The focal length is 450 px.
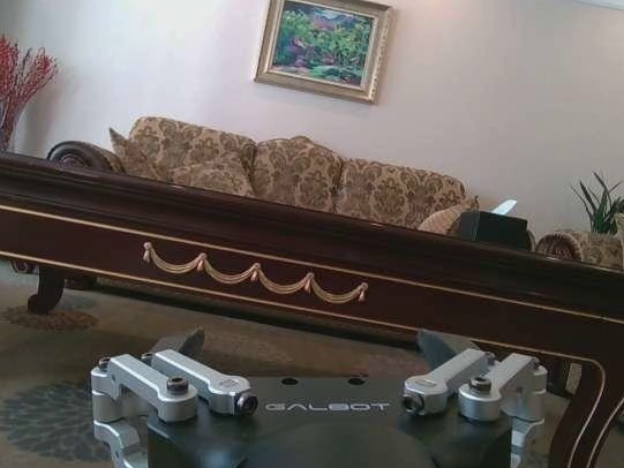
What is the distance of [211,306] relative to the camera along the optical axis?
79.68 inches

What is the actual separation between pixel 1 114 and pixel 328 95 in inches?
80.32

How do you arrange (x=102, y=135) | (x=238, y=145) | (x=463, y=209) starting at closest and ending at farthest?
(x=463, y=209) → (x=238, y=145) → (x=102, y=135)

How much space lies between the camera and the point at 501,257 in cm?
90.6

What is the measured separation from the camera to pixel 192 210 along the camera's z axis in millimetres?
874

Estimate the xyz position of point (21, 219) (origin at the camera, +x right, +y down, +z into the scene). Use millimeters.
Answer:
(-578, -29, 865)

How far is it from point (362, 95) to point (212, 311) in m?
1.764

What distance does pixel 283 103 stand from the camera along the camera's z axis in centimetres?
297.4

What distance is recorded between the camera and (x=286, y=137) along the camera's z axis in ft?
9.776

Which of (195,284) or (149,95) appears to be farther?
(149,95)

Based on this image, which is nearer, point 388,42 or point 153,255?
point 153,255

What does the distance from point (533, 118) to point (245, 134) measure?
1.934 meters

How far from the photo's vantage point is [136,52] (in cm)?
289.6

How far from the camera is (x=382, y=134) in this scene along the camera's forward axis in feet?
9.924

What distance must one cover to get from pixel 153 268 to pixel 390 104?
2.474 meters

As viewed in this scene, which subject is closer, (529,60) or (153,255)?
(153,255)

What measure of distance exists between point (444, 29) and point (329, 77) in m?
0.841

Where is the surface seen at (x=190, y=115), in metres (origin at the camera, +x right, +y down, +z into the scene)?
(-0.795, -0.776, 2.924)

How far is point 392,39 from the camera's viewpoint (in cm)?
301.6

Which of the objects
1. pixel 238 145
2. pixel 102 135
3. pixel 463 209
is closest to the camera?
pixel 463 209

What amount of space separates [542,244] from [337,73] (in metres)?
1.686

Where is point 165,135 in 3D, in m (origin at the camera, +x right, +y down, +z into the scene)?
(-0.864, -0.582, 2.620)

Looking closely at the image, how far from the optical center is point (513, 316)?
0.941 metres
